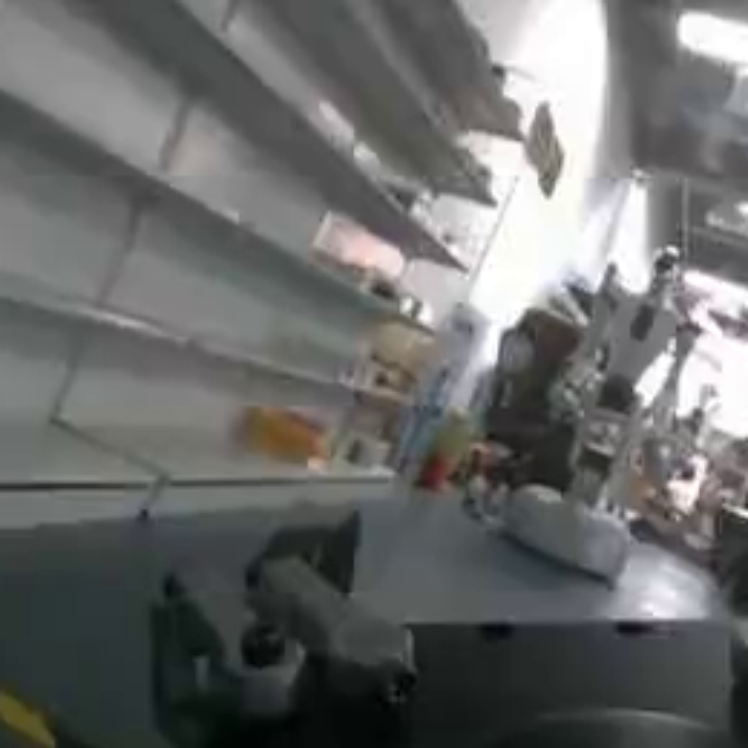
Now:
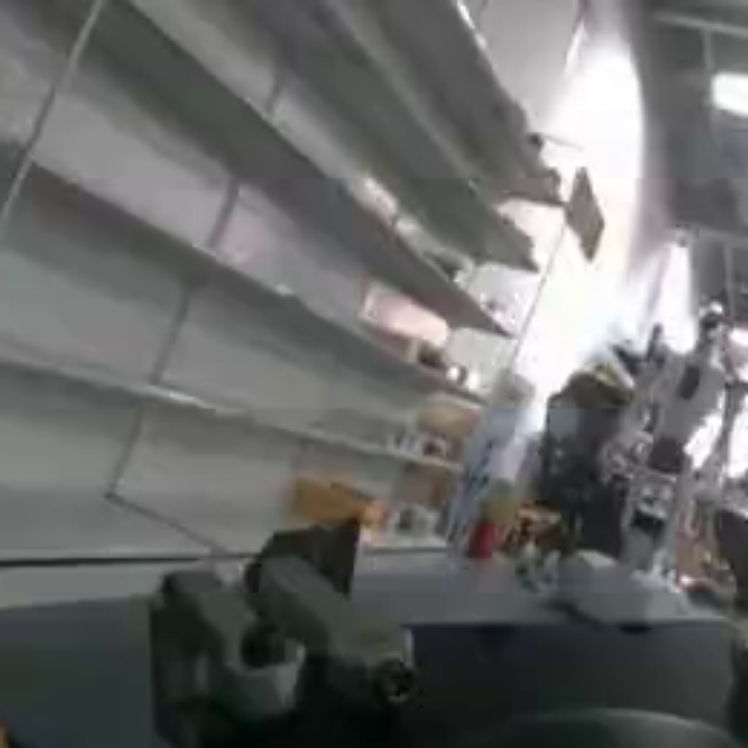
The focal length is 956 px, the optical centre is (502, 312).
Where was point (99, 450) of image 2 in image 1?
[40, 374]
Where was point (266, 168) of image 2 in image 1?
[218, 88]
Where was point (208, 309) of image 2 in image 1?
[157, 232]
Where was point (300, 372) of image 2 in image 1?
[250, 300]
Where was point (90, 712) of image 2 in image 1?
[28, 638]
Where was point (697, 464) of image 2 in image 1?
[646, 404]
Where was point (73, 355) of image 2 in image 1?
[13, 275]
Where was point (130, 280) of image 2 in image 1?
[75, 200]
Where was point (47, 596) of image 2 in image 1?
out of view
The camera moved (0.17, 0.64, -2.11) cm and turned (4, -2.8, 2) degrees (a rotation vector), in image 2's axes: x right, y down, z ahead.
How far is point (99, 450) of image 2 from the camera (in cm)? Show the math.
Same point in image 1: (40, 374)
Lens distortion: small
With the camera's turn undone = (40, 374) rotated by (-4, 2.8, -2) degrees = (97, 454)
Shift in y = 454 - 450 = 4 px, too small to triangulate
Depth by eye ≈ 242.6 cm
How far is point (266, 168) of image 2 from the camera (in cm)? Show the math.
Same point in image 1: (218, 88)
Lens distortion: small
With the camera's turn undone = (218, 88) rotated by (-4, 2.8, -2) degrees = (265, 169)
Shift in x = 265 - 266 = -1 px, too small to triangulate
Depth by eye ≈ 264.6 cm
